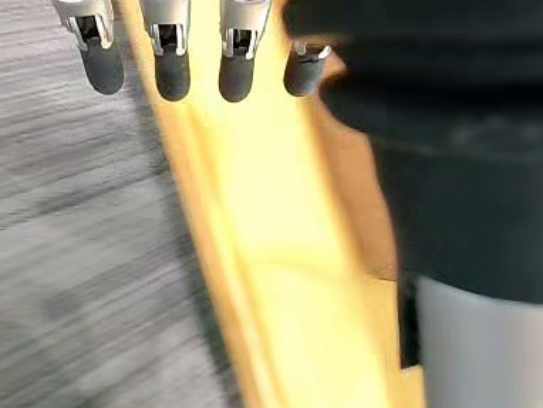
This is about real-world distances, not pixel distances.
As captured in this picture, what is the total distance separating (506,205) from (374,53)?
26 millimetres

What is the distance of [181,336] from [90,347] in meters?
0.120

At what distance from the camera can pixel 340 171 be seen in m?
0.483

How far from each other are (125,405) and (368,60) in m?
0.576

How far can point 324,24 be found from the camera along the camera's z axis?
2.53 inches

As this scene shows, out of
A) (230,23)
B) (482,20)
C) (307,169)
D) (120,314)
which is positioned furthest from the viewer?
(120,314)

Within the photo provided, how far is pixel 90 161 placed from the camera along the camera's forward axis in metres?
0.515

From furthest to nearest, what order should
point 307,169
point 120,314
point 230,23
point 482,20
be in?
point 120,314, point 307,169, point 230,23, point 482,20

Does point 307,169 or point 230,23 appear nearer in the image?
point 230,23

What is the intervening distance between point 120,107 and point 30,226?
18.7cm

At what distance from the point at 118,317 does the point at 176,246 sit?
11.5 centimetres

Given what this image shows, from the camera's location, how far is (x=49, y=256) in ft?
1.590

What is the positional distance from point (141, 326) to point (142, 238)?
11.1 centimetres

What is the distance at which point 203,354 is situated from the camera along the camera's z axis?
23.60 inches

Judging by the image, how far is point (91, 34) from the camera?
0.454 ft

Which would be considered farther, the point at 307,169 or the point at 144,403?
the point at 144,403

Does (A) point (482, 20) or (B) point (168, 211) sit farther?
(B) point (168, 211)

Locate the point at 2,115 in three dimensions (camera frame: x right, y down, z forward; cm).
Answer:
(-31.2, -10.1, 45.6)

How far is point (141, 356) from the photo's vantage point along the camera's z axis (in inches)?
21.54

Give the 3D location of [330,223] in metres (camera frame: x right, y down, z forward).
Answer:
(0.062, 0.020, 0.473)

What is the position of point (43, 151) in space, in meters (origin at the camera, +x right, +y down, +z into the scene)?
(-0.273, -0.062, 0.482)

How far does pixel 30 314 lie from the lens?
472mm

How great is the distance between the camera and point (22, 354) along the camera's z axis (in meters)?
0.466
